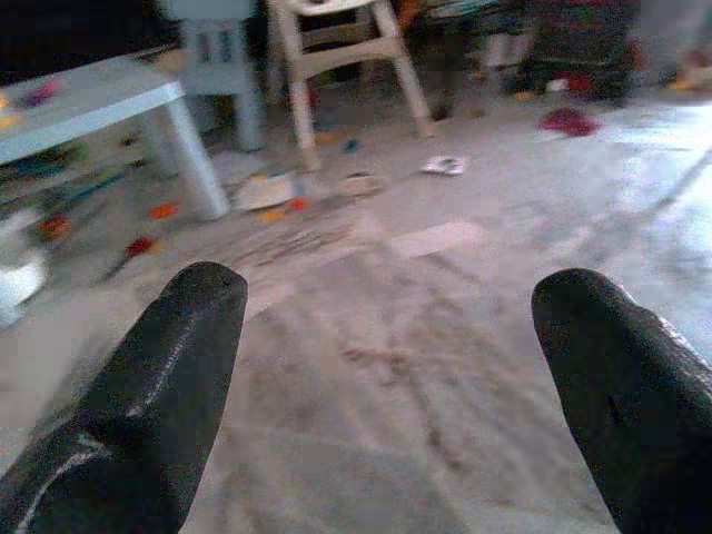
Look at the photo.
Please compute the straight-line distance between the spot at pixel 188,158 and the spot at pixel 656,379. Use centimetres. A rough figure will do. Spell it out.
One hundred forty-two centimetres
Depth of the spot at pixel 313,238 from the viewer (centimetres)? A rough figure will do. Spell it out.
One hundred thirty-five centimetres
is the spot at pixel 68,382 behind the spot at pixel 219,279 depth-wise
Yes
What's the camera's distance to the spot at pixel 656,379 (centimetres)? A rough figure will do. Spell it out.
Six centimetres
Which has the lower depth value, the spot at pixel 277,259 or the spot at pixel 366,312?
The spot at pixel 366,312
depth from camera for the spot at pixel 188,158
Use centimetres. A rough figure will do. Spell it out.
One hundred thirty-two centimetres
